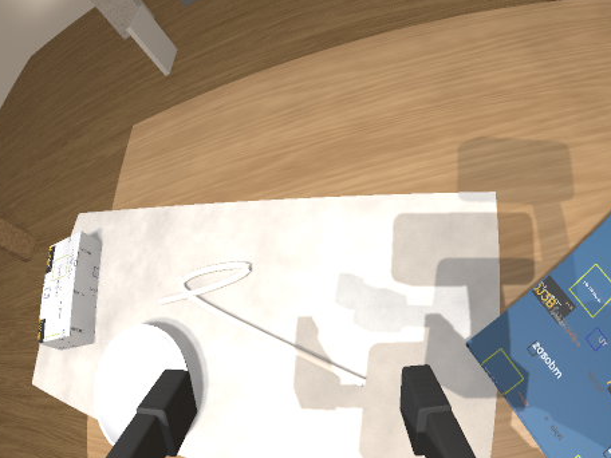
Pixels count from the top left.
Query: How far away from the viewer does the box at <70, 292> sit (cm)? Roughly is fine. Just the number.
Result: 34
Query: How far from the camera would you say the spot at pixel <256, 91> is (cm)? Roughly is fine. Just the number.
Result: 41
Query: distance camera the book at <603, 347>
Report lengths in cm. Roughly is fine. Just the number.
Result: 18
